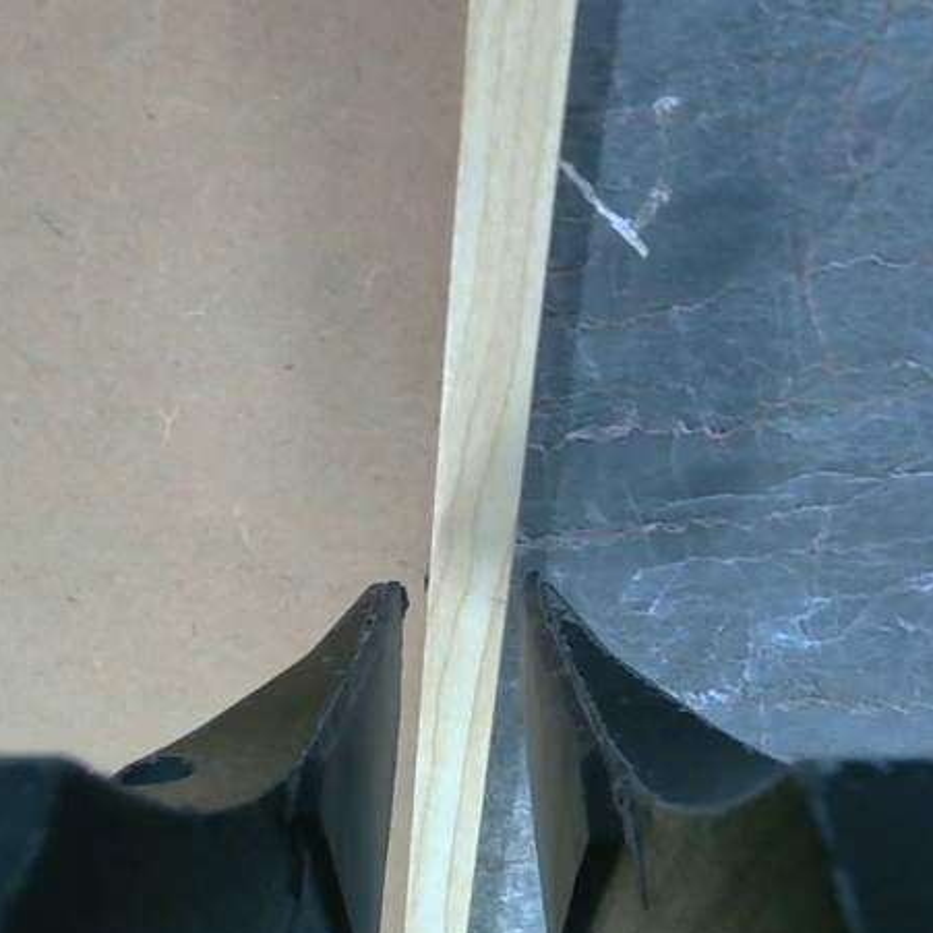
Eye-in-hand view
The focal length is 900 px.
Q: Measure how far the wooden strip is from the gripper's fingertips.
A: 1.9 cm
